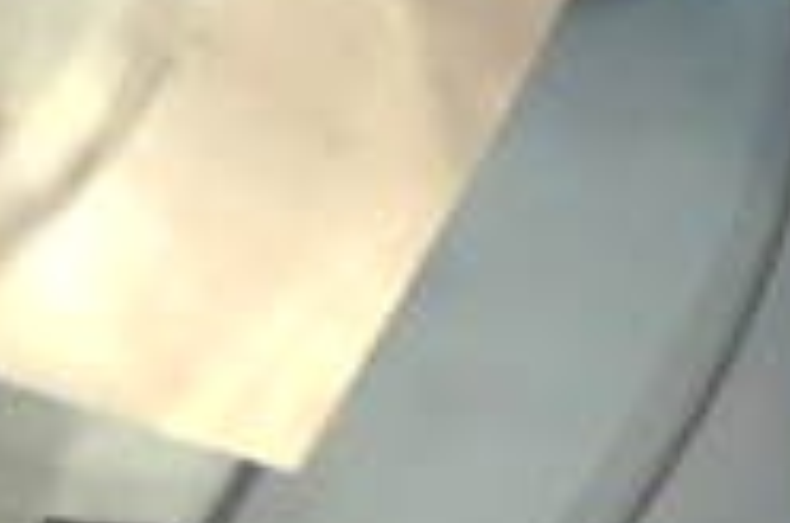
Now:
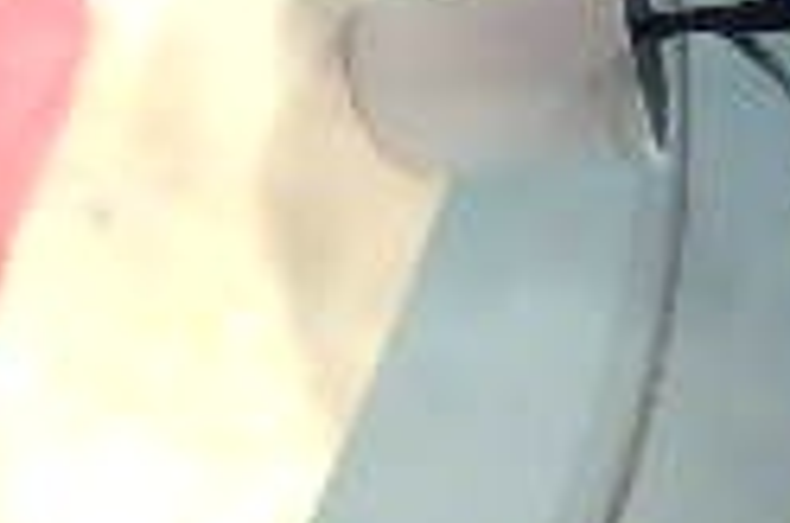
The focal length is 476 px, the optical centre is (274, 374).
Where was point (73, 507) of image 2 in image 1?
[210, 164]
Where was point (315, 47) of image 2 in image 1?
out of view
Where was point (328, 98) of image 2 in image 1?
out of view
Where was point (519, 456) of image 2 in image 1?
[633, 300]
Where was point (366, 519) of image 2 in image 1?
[470, 349]
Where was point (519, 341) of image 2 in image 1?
[647, 190]
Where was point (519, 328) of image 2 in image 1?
[648, 178]
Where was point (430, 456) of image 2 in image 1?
[543, 292]
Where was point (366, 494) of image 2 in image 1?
[473, 325]
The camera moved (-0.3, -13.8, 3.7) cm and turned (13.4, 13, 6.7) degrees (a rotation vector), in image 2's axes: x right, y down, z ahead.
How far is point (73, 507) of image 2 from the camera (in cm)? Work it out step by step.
In image 1: (210, 164)
Lens distortion: too large to triangulate
Depth by eye ≈ 27.0 cm
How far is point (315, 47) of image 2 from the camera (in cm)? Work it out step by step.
In image 1: out of view, so can't triangulate
Depth by eye ≈ 31.8 cm
